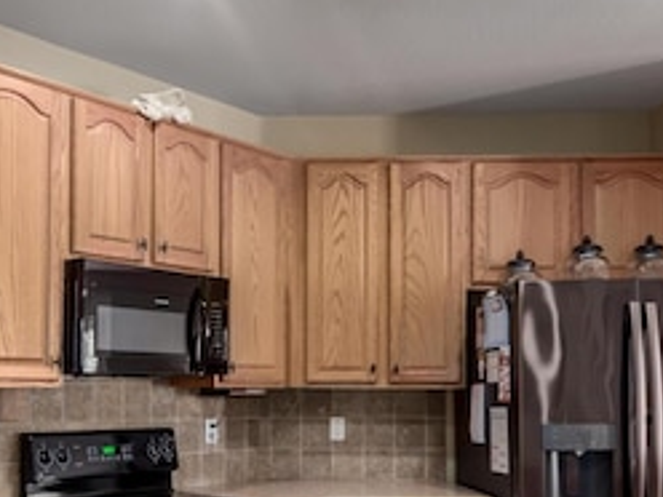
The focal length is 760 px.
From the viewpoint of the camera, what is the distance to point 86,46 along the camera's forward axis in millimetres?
2944

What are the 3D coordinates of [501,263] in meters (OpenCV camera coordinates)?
(0.71, 0.09, 3.55)

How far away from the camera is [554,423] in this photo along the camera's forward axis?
116 inches

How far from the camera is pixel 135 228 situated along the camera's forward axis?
274 centimetres

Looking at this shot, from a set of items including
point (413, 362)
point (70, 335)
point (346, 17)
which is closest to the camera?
point (70, 335)

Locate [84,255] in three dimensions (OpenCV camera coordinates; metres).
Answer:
(-0.85, 0.02, 2.53)

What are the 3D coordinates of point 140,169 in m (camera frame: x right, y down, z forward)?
(-0.72, -0.29, 2.80)

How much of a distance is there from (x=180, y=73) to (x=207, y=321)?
1082 millimetres

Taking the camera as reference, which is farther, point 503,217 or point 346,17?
point 503,217

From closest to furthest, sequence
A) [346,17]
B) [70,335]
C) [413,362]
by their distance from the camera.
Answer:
[70,335] < [346,17] < [413,362]

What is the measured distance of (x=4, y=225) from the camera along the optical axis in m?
2.30

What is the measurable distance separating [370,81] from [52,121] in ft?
4.71

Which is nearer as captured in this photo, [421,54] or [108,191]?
[108,191]

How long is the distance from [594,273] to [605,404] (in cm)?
65

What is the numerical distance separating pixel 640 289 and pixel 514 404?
1.97ft

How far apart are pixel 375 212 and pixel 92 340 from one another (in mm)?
1519

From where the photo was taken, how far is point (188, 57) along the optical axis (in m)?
3.10

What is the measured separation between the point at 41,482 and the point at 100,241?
887 millimetres

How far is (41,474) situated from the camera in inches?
97.5

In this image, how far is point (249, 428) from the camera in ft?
11.4

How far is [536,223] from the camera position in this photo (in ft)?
11.8

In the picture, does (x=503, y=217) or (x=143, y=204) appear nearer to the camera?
(x=143, y=204)

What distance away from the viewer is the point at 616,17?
9.86 ft
